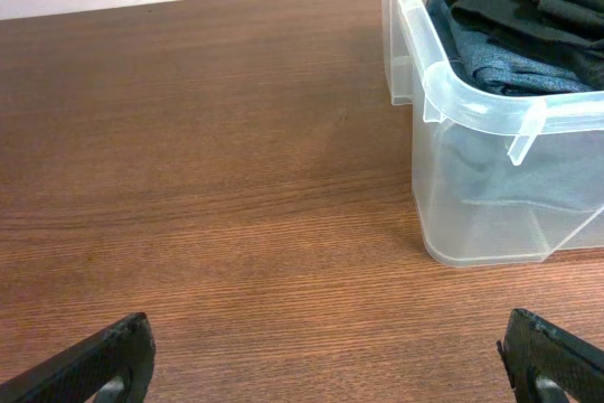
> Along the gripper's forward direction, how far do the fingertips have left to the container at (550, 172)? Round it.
~0.08 m
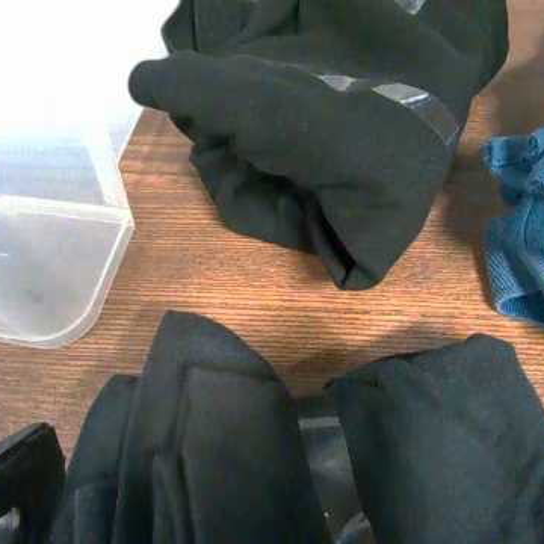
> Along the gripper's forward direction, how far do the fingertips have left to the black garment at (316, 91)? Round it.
~0.13 m
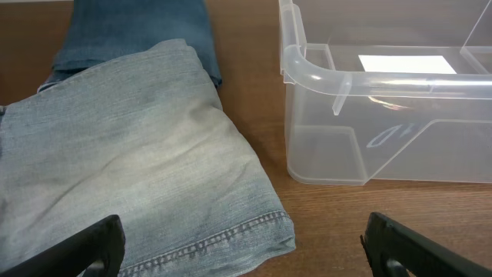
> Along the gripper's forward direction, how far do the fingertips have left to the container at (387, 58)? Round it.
~0.31 m
